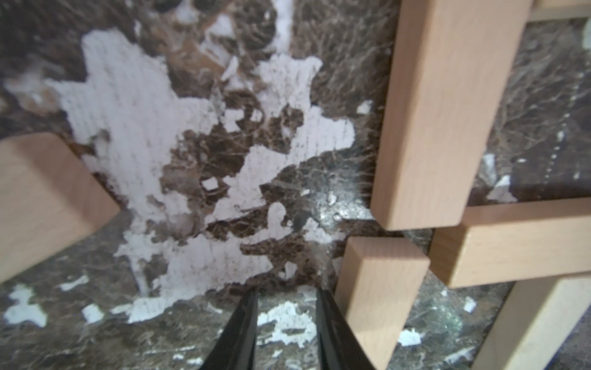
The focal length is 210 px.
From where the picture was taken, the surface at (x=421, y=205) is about 7.2 centimetres away.
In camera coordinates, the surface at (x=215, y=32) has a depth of 5.9 centimetres.
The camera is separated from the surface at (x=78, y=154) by 6.6 centimetres.
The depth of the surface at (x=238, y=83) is 6.4 centimetres.
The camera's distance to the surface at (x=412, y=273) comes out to 8.3 centimetres.
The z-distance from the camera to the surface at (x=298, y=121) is 7.0 centimetres.
